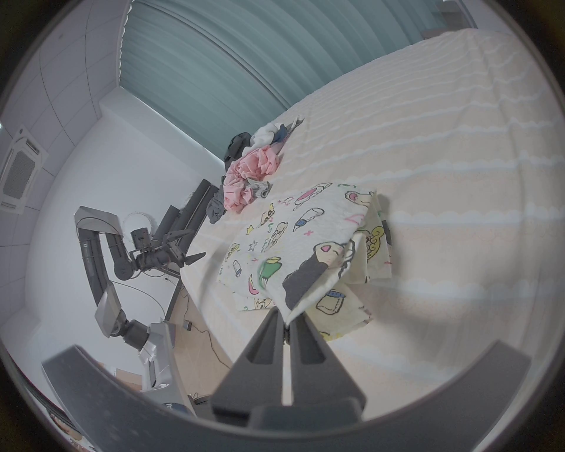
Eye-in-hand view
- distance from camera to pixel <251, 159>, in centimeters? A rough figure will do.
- Somewhere near 53 centimeters.
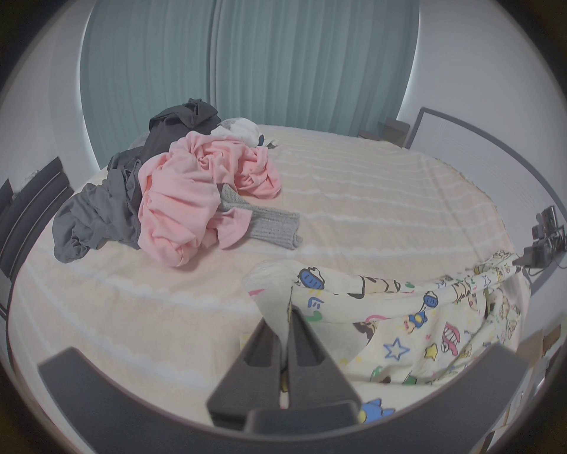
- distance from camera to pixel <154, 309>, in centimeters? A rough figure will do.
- Somewhere near 12 centimeters.
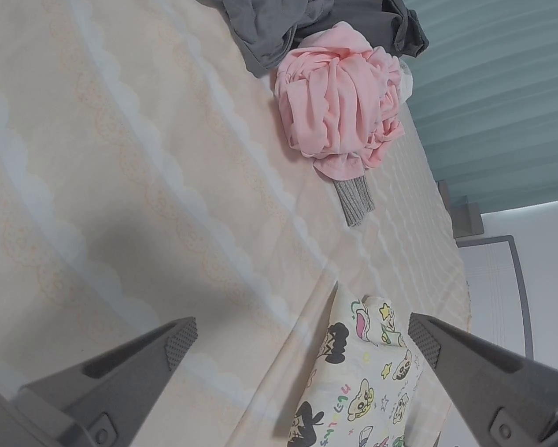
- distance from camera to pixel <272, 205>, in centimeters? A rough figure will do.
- Somewhere near 21 centimeters.
